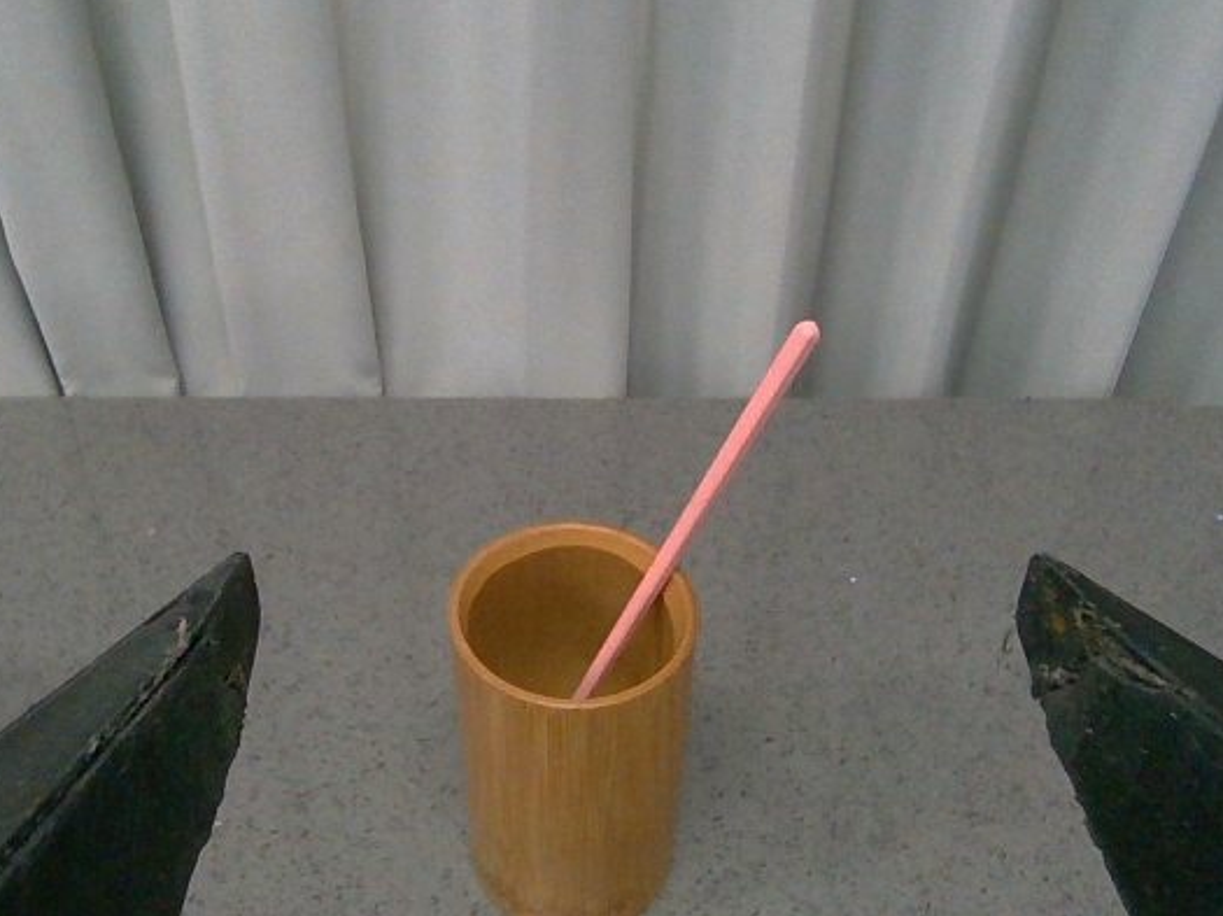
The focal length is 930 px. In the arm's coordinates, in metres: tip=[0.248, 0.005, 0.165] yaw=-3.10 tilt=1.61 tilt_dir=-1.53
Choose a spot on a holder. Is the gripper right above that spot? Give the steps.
Holder: at (576, 791)
Where the gripper would land: below the image
Offset right in the image ≈ -0.004 m
Offset up in the image ≈ 0.114 m
Image right, in the arm's axes = (cos(yaw), sin(yaw)) = (cos(-3.10), sin(-3.10)) = (-0.999, -0.042)
Image up, in the arm's axes = (-sin(yaw), cos(yaw)) = (0.042, -0.999)
Move = offset right * image right + offset up * image up = -0.004 * (-0.999, -0.042) + 0.114 * (0.042, -0.999) = (0.009, -0.114) m
Target = tip + move = (0.248, 0.005) + (0.009, -0.114) = (0.257, -0.109) m
Length of the move = sqrt(0.009^2 + (-0.114)^2) = 0.114 m
Lined up (within 0.02 m)? 0.114 >= 0.02, so no
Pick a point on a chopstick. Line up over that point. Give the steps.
Chopstick: at (695, 511)
Where the gripper would land: below the image
Offset right in the image ≈ 0.037 m
Offset up in the image ≈ 0.168 m
Image right, in the arm's axes = (cos(yaw), sin(yaw)) = (cos(-3.10), sin(-3.10)) = (-0.999, -0.042)
Image up, in the arm's axes = (-sin(yaw), cos(yaw)) = (0.042, -0.999)
Move = offset right * image right + offset up * image up = 0.037 * (-0.999, -0.042) + 0.168 * (0.042, -0.999) = (-0.030, -0.169) m
Target = tip + move = (0.248, 0.005) + (-0.030, -0.169) = (0.218, -0.164) m
Length of the move = sqrt((-0.030)^2 + (-0.169)^2) = 0.172 m
Already lined up (within 0.02 m)? 0.172 >= 0.02, so no
